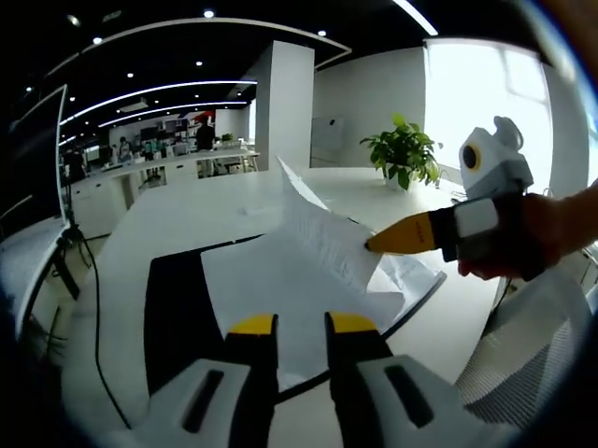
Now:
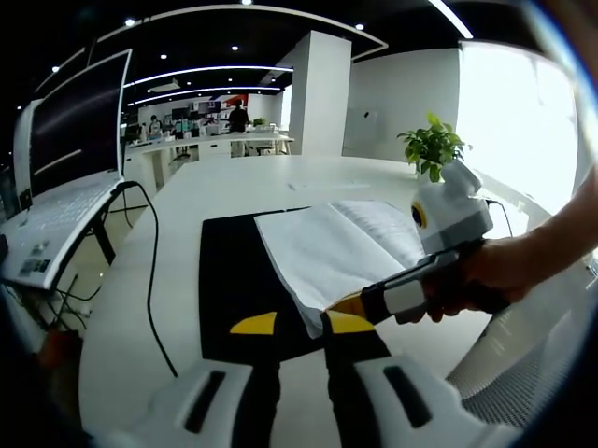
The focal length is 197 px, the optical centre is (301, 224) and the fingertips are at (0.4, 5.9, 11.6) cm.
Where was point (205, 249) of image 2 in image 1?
[151, 292]
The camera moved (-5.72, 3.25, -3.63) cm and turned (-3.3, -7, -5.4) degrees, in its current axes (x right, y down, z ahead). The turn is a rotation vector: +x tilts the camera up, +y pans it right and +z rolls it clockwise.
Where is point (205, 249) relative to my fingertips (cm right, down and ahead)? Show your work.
In image 1: (151, 292)
Lens distortion: too large to triangulate
Depth ≈ 30.6 cm
Right of the camera ≈ -16.5 cm
Down from the camera ≈ 4.4 cm
Offset = (right, down, depth) - fingertips = (-16.5, 4.4, 30.6) - (0.4, 5.9, 11.6) = (-16.9, -1.5, 19.0) cm
Between the fingers? no
